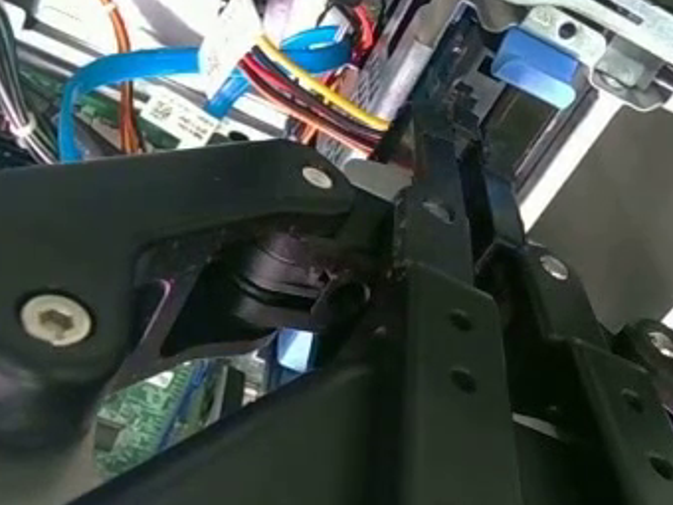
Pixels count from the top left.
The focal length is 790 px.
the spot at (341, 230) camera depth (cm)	11
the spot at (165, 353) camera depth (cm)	10
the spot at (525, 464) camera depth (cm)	9
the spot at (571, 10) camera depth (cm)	14
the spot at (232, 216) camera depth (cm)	10
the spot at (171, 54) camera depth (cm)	20
